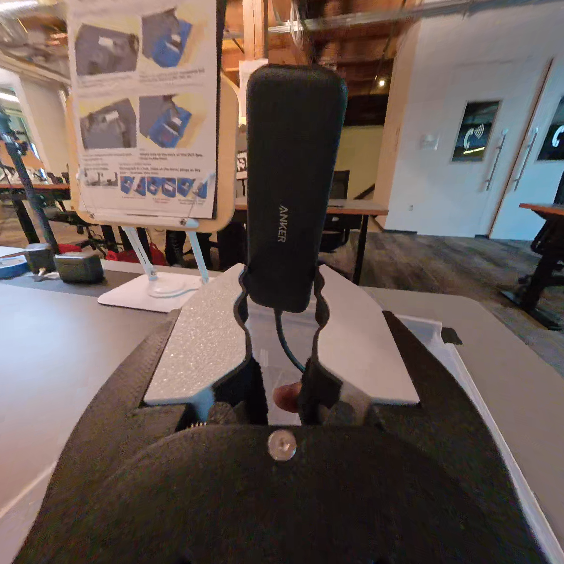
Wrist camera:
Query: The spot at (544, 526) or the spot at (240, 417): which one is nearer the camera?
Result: the spot at (544, 526)
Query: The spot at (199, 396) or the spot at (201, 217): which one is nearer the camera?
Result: the spot at (199, 396)
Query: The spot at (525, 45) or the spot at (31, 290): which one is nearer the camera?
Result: the spot at (31, 290)
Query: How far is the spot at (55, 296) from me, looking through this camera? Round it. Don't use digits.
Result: forty-eight centimetres
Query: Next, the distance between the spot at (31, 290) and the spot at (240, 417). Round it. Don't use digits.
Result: fifty-eight centimetres
